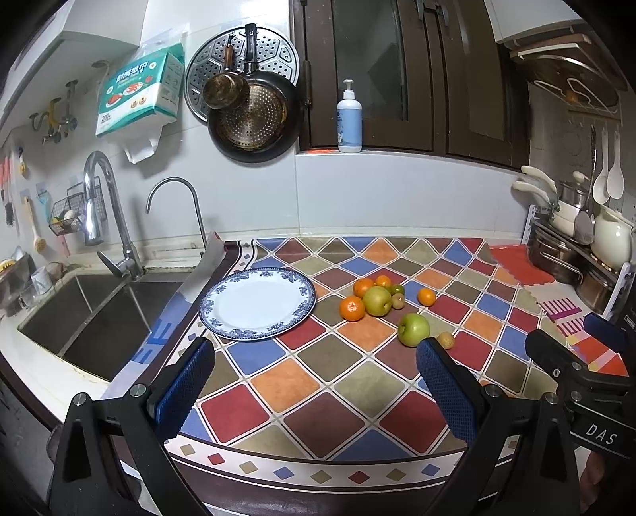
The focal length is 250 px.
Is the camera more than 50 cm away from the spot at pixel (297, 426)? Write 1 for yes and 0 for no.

0

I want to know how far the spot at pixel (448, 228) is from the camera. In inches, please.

The spot at pixel (448, 228) sits about 23.8 in away.

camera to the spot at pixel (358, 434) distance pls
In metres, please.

Its depth is about 0.222 m.

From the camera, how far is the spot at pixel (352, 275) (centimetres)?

52.3 cm, roughly.

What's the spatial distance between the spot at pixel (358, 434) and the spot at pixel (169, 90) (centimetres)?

Looks like 73.4 cm.

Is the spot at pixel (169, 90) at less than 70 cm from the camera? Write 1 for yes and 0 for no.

1

